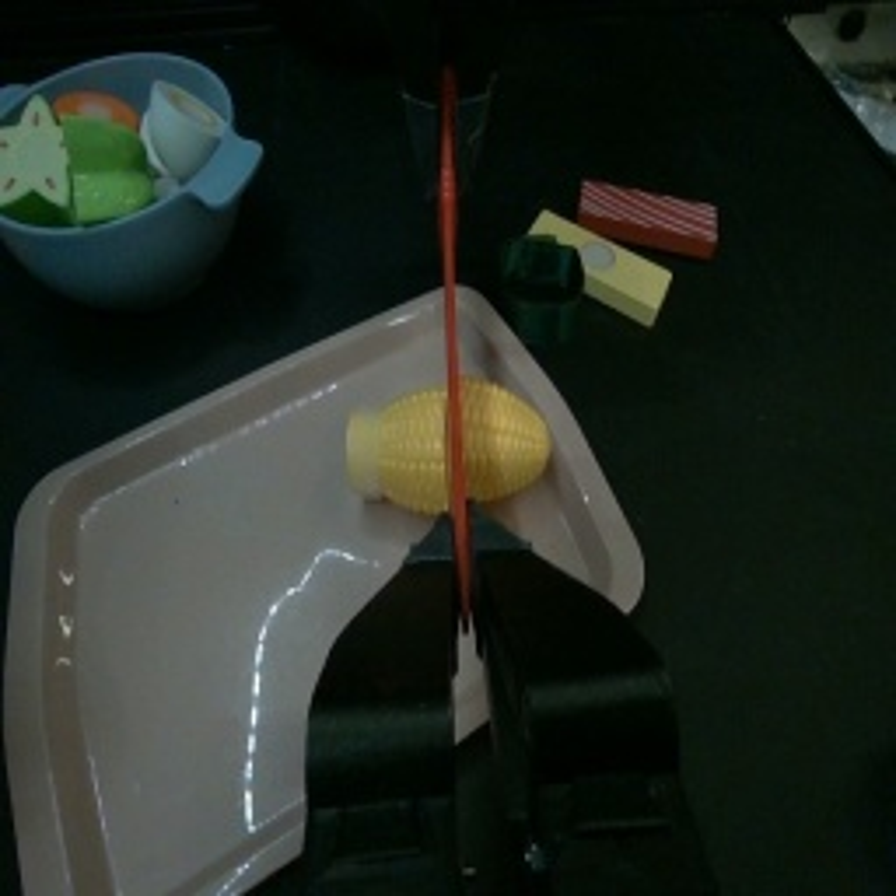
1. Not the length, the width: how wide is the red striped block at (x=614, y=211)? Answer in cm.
2.3 cm
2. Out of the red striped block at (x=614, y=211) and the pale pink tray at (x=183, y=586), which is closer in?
The pale pink tray
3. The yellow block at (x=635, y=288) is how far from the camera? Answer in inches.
9.7 in
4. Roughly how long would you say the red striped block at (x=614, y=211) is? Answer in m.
0.066 m
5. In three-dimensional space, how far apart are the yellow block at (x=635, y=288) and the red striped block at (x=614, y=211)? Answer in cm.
4.0 cm
